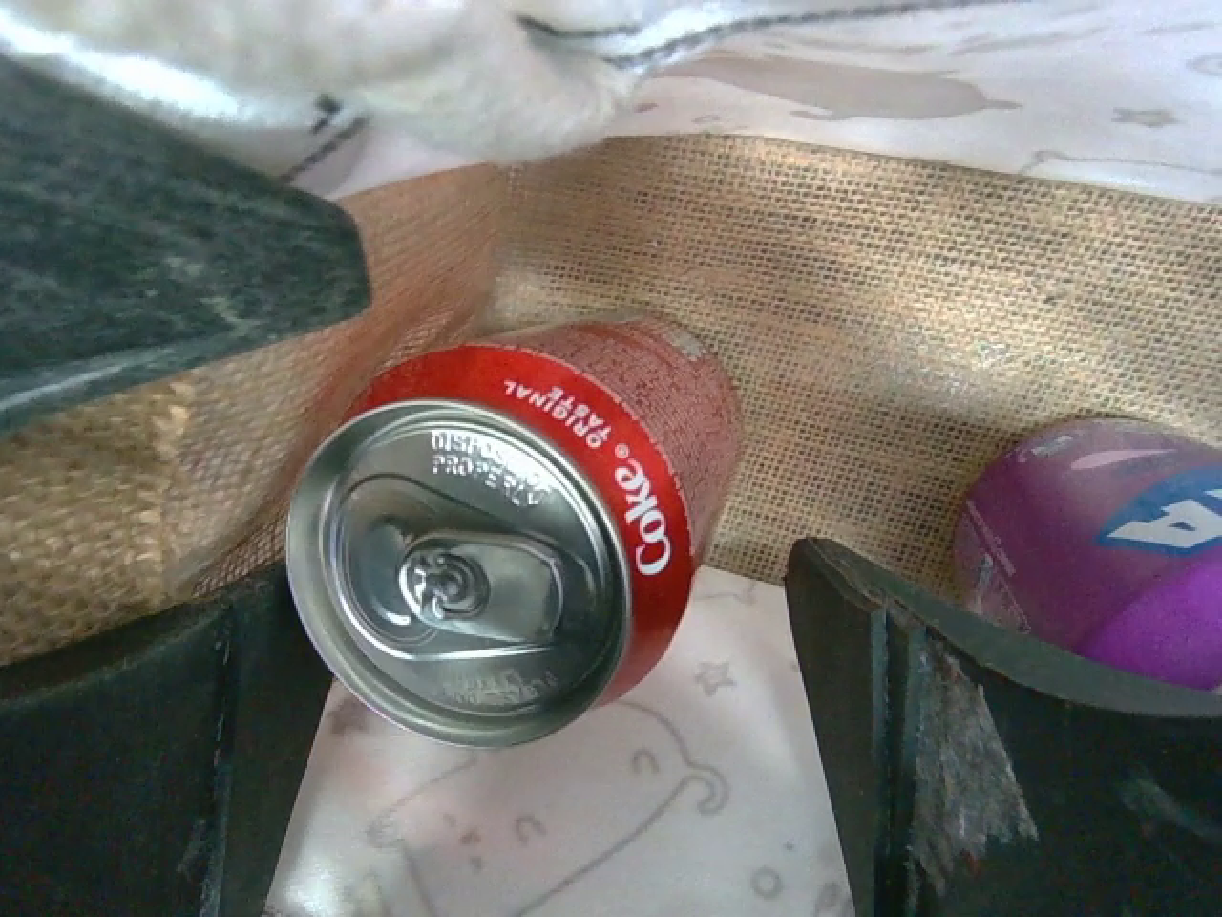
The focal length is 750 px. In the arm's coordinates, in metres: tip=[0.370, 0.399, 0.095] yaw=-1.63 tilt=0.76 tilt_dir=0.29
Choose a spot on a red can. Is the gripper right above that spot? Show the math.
Red can: pixel (625, 400)
Where the gripper would land: (571, 550)
Error right in the picture: about 0.017 m
Error up in the picture: about 0.032 m
Picture right, in the arm's axes = (cos(yaw), sin(yaw)) = (cos(-1.63), sin(-1.63)) = (-0.059, -0.998)
Picture up, in the arm's axes = (-sin(yaw), cos(yaw)) = (0.998, -0.059)
Move = error right * picture right + error up * picture up = 0.017 * (-0.059, -0.998) + 0.032 * (0.998, -0.059) = (0.031, -0.019) m
Goal = tip + move = (0.370, 0.399) + (0.031, -0.019) = (0.401, 0.380) m
Length of the move = sqrt(0.031^2 + (-0.019)^2) = 0.036 m
Lined up (within 0.02 m)? 0.036 >= 0.02, so no
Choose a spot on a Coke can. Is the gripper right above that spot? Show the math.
Coke can: pixel (503, 526)
Where the gripper would land: (571, 550)
Error right in the picture: about 0.004 m
Error up in the picture: about 0.015 m
Picture right, in the arm's axes = (cos(yaw), sin(yaw)) = (cos(-1.63), sin(-1.63)) = (-0.059, -0.998)
Picture up, in the arm's axes = (-sin(yaw), cos(yaw)) = (0.998, -0.059)
Move = error right * picture right + error up * picture up = 0.004 * (-0.059, -0.998) + 0.015 * (0.998, -0.059) = (0.015, -0.005) m
Goal = tip + move = (0.370, 0.399) + (0.015, -0.005) = (0.385, 0.394) m
Length of the move = sqrt(0.015^2 + (-0.005)^2) = 0.016 m
Lined up (within 0.02 m)? 0.016 < 0.02, so yes
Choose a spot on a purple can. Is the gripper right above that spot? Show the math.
Purple can: pixel (1089, 535)
Where the gripper would land: (571, 550)
Error right in the picture: about 0.091 m
Error up in the picture: about 0.009 m
Picture right, in the arm's axes = (cos(yaw), sin(yaw)) = (cos(-1.63), sin(-1.63)) = (-0.059, -0.998)
Picture up, in the arm's axes = (-sin(yaw), cos(yaw)) = (0.998, -0.059)
Move = error right * picture right + error up * picture up = 0.091 * (-0.059, -0.998) + 0.009 * (0.998, -0.059) = (0.004, -0.091) m
Goal = tip + move = (0.370, 0.399) + (0.004, -0.091) = (0.374, 0.308) m
Length of the move = sqrt(0.004^2 + (-0.091)^2) = 0.091 m
Lined up (within 0.02 m)? 0.091 >= 0.02, so no
